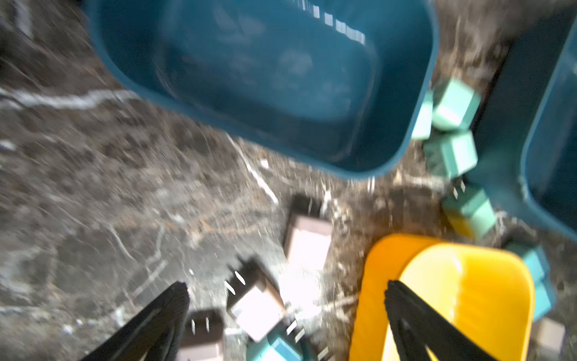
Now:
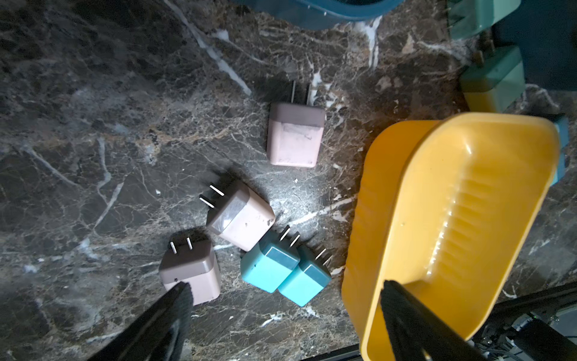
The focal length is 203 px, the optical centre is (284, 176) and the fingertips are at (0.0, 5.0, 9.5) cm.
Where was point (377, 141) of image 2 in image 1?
[375, 248]
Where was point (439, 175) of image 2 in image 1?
[434, 286]
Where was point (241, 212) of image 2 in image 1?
[257, 301]
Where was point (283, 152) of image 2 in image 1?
[297, 252]
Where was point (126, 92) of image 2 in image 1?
[190, 194]
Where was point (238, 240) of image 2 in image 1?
[251, 328]
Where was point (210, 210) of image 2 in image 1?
[230, 295]
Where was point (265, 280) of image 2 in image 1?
out of view
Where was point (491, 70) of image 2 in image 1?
[464, 204]
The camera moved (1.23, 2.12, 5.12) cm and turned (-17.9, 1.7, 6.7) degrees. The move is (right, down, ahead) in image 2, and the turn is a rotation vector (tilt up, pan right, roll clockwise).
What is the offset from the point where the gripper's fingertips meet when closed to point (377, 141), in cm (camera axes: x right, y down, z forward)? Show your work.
Match in image 1: (375, 248)
Lens distortion: small, but non-square pixels can throw off triangulation
Depth ≈ 19.1 cm
Right of the camera ≈ 8.7 cm
Down from the camera ≈ -3.1 cm
From the fingertips = (right, down, depth) - fingertips = (8.7, -3.1, 19.1) - (0.0, 5.0, 9.5) = (8.7, -8.1, 9.6) cm
Is that point where the fingertips would close? no
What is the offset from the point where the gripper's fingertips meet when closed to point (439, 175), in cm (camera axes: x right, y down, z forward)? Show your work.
Match in image 1: (434, 286)
Lens distortion: small, but non-square pixels can throw off triangulation
Depth ≈ 23.5 cm
Right of the camera ≈ 18.1 cm
Down from the camera ≈ -0.1 cm
From the fingertips = (right, down, depth) - fingertips = (18.1, -0.1, 23.5) - (0.0, 5.0, 9.5) = (18.1, -5.1, 14.0) cm
Is that point where the fingertips would close? no
